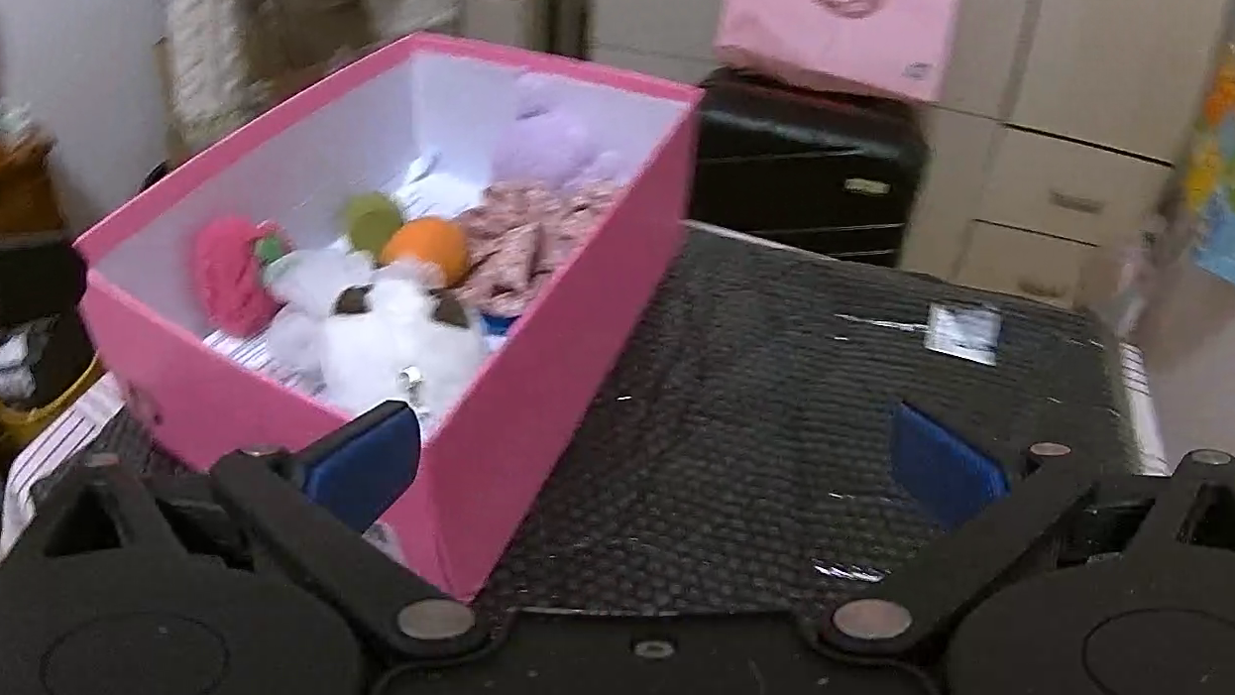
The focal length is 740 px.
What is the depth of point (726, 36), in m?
0.988
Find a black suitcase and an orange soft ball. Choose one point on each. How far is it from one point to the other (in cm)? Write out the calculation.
Black suitcase: at (798, 168), depth ≈ 98.1 cm
Orange soft ball: at (428, 239), depth ≈ 36.7 cm
Gap in the image plane ≈ 32.7 cm
Depth gap = 98.1 - 36.7 = 61.4 cm
Straight-line distance = √(gap in the image plane² + depth gap²) = √(32.7² + 61.4²) = 69.6 cm
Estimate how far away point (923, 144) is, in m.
0.989
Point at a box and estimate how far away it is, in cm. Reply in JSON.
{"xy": [417, 96], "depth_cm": 47.9}
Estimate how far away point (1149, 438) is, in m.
0.361
